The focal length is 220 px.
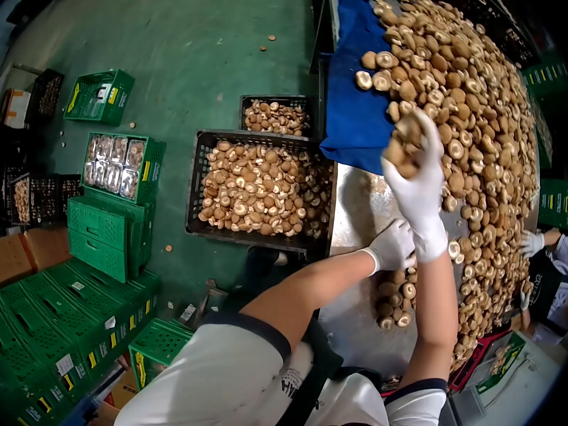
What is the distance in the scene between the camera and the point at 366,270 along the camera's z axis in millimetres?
375

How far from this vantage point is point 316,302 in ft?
0.874

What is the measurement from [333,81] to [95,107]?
174.7 centimetres

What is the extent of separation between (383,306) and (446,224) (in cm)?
27.5

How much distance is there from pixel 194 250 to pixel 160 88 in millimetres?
1136

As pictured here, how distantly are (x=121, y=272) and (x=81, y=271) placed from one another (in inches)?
15.71

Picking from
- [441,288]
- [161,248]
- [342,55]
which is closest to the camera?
[441,288]

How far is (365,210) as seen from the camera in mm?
446

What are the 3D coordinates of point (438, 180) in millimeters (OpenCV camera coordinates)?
(199, -41, 226)

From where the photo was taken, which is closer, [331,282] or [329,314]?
[331,282]

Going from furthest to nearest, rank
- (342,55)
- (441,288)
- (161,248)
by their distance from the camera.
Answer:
(161,248) → (342,55) → (441,288)

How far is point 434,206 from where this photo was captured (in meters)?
0.235

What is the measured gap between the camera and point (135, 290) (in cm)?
100.1

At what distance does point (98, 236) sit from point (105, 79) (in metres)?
1.190

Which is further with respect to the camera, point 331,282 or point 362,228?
point 362,228

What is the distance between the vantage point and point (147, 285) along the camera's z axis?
1.122m

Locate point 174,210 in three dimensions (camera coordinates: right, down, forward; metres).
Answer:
(-0.704, -0.016, 1.281)

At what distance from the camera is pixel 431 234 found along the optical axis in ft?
0.798

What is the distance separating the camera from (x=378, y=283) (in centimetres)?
47.3

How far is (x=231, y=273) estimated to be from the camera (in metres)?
1.264

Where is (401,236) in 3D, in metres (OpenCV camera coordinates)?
(0.249, 0.048, 0.411)

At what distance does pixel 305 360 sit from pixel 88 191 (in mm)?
1712

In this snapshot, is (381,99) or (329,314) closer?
(381,99)
